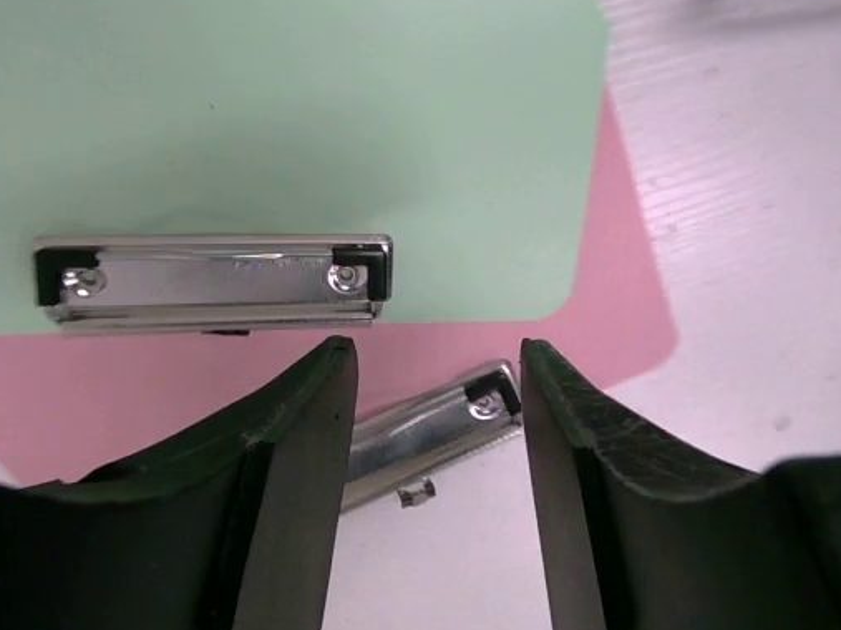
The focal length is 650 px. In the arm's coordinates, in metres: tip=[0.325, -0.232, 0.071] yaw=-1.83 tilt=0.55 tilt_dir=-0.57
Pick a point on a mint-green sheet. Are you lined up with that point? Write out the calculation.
Mint-green sheet: at (176, 53)
Where the gripper would land: (410, 268)
Error right in the picture ≈ -0.058 m
Error up in the picture ≈ 0.063 m
Picture right, in the arm's axes = (cos(yaw), sin(yaw)) = (cos(-1.83), sin(-1.83)) = (-0.256, -0.967)
Picture up, in the arm's axes = (-sin(yaw), cos(yaw)) = (0.967, -0.256)
Move = error right × picture right + error up × picture up = -0.058 × (-0.256, -0.967) + 0.063 × (0.967, -0.256) = (0.076, 0.040) m
Goal = tip + move = (0.325, -0.232) + (0.076, 0.040) = (0.401, -0.192) m
Length of the move = √(0.076² + 0.040²) = 0.086 m
Lined up (within 0.02 m)? 0.086 ≥ 0.02, so no
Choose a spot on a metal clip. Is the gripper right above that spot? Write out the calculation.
Metal clip: at (102, 285)
Where the gripper would land: (410, 268)
Error right in the picture ≈ -0.089 m
Error up in the picture ≈ 0.001 m
Picture right, in the arm's axes = (cos(yaw), sin(yaw)) = (cos(-1.83), sin(-1.83)) = (-0.256, -0.967)
Picture up, in the arm's axes = (-sin(yaw), cos(yaw)) = (0.967, -0.256)
Move = error right × picture right + error up × picture up = -0.089 × (-0.256, -0.967) + 0.001 × (0.967, -0.256) = (0.024, 0.086) m
Goal = tip + move = (0.325, -0.232) + (0.024, 0.086) = (0.349, -0.146) m
Length of the move = √(0.024² + 0.086²) = 0.089 m
Lined up (within 0.02 m)? 0.089 ≥ 0.02, so no
